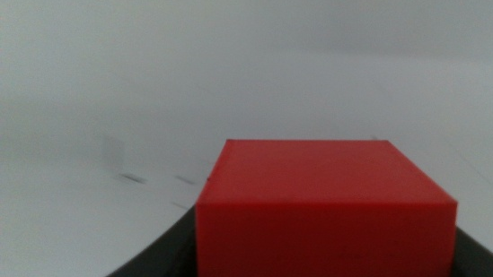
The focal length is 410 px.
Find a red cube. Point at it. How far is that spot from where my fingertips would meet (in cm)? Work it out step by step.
Where the fingertips would meet: pixel (310, 231), depth: about 11.9 cm
Red cube: pixel (325, 213), depth: about 9.3 cm
Forward = object depth - fingertip depth = 9.3 - 11.9 = -2.6 cm
Right of the fingertips: about 0.2 cm
Down from the fingertips: about -1.1 cm
Distance = sqrt(forward^2 + right^2 + down^2) = sqrt((-2.6)^2 + 0.2^2 + (-1.1)^2) = 2.8 cm
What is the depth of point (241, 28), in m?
0.235
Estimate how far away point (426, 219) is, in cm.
9.3
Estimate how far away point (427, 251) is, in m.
0.093
